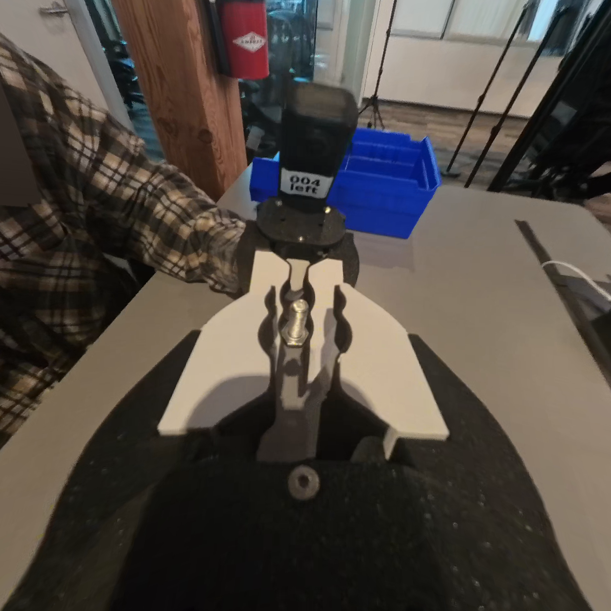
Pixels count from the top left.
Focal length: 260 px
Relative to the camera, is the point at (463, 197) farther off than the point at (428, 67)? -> No.
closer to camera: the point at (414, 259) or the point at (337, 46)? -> Out of the point at (414, 259) and the point at (337, 46), closest to the camera is the point at (414, 259).
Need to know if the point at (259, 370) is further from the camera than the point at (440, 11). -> No.
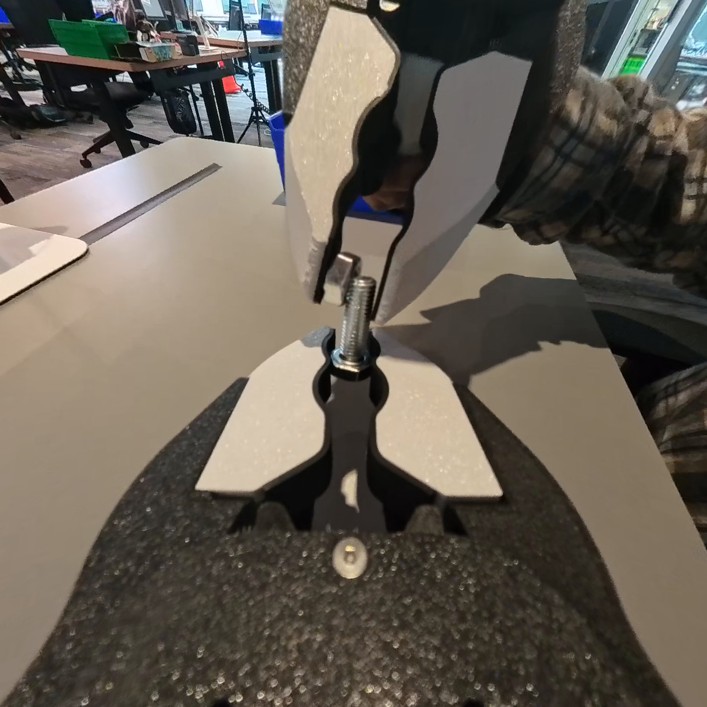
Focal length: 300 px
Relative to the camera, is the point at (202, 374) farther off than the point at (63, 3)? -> No.
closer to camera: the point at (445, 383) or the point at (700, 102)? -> Out of the point at (445, 383) and the point at (700, 102), closest to the camera is the point at (445, 383).
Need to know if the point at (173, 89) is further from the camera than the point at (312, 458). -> Yes.
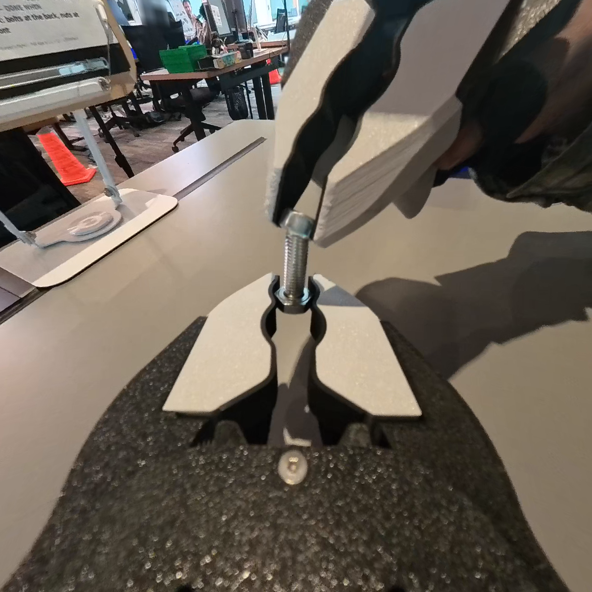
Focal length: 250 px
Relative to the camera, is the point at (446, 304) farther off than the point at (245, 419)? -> Yes.
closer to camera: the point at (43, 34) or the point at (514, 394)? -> Out of the point at (43, 34) and the point at (514, 394), closest to the camera is the point at (514, 394).
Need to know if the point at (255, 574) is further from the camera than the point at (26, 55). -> No.
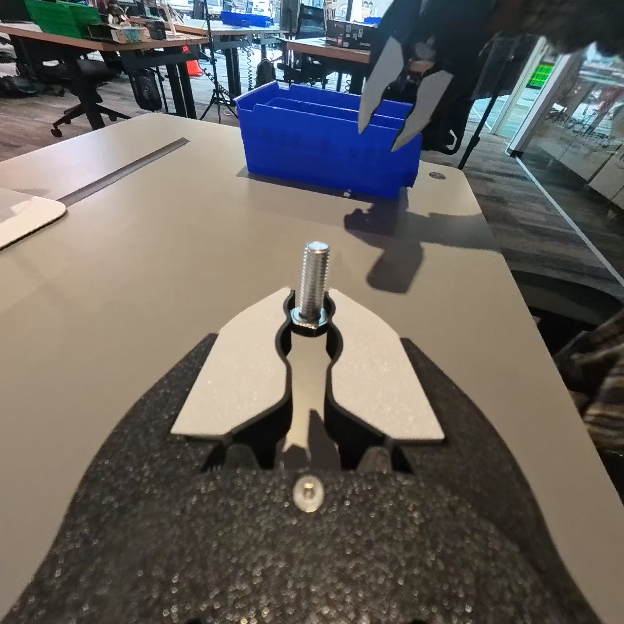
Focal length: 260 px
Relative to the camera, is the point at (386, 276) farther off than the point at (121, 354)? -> Yes.
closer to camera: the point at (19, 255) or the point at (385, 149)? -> Out of the point at (19, 255) and the point at (385, 149), closest to the camera is the point at (19, 255).
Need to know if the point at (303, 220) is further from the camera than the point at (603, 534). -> Yes.
